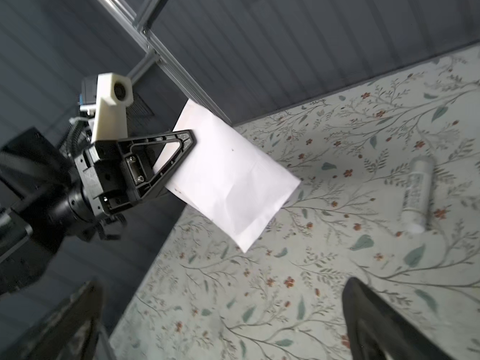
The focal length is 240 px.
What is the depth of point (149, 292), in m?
0.621
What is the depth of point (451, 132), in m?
0.345
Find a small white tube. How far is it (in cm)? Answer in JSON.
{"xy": [418, 185], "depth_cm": 30.9}
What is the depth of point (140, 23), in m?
0.789
